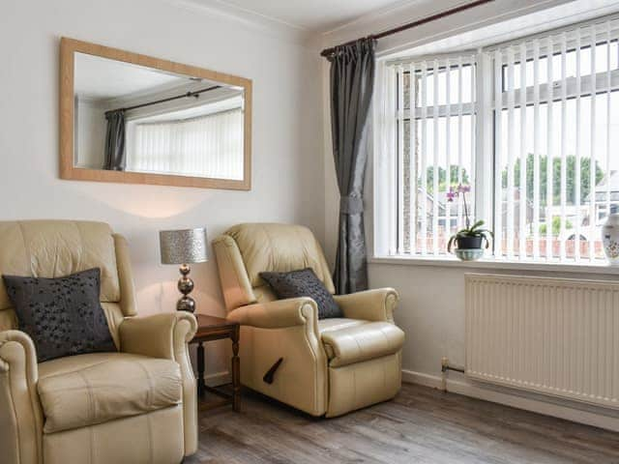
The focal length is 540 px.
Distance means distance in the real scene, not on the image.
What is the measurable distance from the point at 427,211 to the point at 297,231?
922 mm

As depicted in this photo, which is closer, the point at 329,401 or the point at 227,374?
the point at 329,401

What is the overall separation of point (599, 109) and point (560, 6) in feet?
2.00

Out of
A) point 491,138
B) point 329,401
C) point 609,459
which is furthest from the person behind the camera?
point 491,138

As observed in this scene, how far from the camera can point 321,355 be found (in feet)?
9.46

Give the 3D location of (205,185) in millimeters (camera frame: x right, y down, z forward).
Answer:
(-680, -307, 3547)

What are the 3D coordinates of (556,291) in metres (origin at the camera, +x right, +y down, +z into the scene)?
(1.34, 0.32, 2.93)

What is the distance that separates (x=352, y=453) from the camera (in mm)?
2506

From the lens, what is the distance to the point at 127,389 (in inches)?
83.4

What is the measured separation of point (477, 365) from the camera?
128 inches

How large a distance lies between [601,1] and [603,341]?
1.80 meters

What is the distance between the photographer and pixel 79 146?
2.99m

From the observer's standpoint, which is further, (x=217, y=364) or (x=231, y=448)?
(x=217, y=364)

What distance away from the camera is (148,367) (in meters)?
2.24

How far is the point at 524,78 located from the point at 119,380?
286cm

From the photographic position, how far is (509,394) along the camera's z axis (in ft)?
10.5

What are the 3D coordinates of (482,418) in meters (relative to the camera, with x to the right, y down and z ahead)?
(0.95, 1.02, 2.97)

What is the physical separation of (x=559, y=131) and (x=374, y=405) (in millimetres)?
1945

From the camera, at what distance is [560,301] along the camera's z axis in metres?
2.92

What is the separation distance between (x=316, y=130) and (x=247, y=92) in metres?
0.73

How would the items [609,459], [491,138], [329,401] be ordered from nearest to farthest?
[609,459], [329,401], [491,138]

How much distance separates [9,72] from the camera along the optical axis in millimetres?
2766

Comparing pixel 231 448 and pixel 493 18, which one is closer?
pixel 231 448
